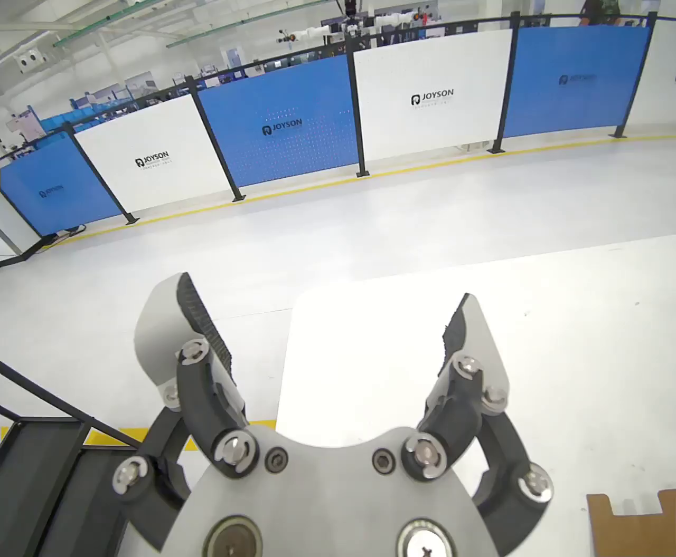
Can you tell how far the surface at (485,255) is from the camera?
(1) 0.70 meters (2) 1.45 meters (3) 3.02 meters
(2)
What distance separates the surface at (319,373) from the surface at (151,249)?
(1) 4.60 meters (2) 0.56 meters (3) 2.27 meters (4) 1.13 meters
(3)
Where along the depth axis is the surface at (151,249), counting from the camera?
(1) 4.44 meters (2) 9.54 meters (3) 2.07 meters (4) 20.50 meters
(3)
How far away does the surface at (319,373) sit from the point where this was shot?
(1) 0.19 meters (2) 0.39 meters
(2)
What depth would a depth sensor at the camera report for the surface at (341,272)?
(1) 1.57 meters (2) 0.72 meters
(1)
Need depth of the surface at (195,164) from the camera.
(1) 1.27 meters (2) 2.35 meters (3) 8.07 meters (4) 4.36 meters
(2)
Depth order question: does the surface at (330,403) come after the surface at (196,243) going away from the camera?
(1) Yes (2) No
(2)
